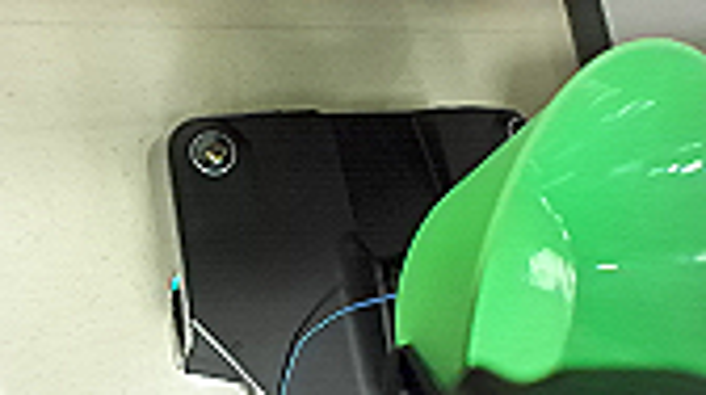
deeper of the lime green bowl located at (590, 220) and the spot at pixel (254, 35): the spot at pixel (254, 35)
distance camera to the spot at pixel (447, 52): 107 centimeters
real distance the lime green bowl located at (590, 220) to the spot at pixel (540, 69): 123 centimeters
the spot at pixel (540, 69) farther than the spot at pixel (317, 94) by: 35 centimeters
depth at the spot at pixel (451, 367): 13 centimeters
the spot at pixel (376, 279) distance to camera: 47 centimeters
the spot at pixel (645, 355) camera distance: 17 centimeters
